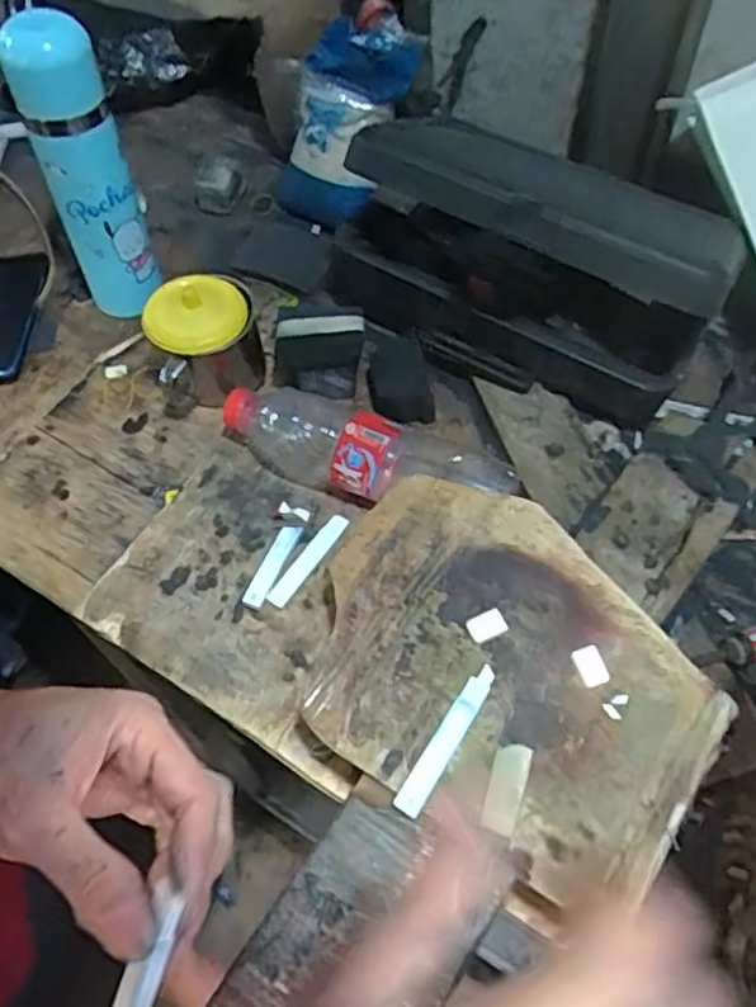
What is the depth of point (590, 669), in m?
0.439
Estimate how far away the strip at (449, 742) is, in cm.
42.3
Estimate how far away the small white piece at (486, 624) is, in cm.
45.4
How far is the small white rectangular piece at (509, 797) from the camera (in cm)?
41.6
